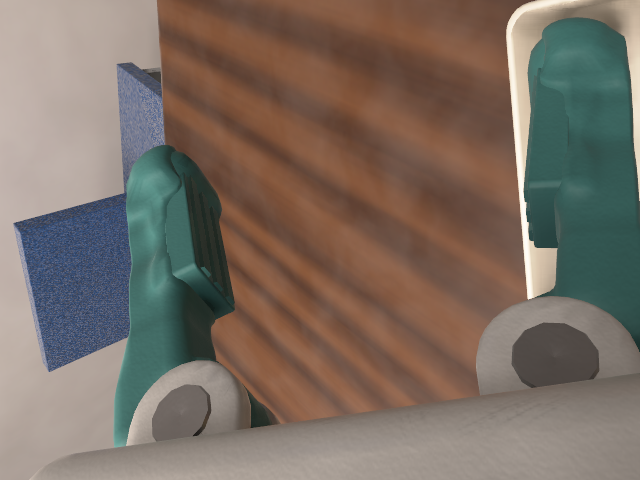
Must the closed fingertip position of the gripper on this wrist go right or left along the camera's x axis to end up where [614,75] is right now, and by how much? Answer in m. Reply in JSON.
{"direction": "right", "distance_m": 0.041}

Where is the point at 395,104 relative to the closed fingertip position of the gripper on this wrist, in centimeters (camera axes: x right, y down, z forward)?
(3.7, -5.5, 20.0)

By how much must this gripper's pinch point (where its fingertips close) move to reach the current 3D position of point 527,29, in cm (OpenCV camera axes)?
(7.2, -5.6, 8.8)

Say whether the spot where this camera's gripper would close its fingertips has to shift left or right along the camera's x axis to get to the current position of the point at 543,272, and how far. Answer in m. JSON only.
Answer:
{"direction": "right", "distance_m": 0.089}

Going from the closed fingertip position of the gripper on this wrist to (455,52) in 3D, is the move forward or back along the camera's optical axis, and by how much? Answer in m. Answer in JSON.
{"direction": "forward", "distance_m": 0.161}

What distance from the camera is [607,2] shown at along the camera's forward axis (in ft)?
0.712

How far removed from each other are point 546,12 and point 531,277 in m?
0.106

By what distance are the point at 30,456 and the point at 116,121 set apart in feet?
4.197

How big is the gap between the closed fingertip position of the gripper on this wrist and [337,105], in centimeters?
24.4

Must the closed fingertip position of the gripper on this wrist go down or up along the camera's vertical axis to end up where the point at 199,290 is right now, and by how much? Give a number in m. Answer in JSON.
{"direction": "down", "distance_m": 0.035}

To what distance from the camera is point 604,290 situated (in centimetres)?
6.8

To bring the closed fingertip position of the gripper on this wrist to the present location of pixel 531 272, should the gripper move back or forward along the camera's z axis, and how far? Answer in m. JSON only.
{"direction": "forward", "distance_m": 0.107}

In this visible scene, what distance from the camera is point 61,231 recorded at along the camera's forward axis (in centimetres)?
115.4

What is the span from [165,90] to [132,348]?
0.470 meters

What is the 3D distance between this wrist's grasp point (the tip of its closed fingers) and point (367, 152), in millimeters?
232

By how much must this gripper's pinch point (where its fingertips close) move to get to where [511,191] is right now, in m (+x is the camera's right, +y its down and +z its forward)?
(0.093, 0.000, 0.162)

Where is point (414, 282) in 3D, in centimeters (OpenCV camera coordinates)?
(6.2, 2.8, 35.4)

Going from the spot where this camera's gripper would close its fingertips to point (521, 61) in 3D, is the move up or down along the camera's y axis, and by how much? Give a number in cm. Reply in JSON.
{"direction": "up", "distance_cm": 4.3}

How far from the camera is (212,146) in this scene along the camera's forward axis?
0.485 m

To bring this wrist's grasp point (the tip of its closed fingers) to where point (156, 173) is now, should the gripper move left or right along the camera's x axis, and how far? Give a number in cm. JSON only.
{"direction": "left", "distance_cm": 4.3}
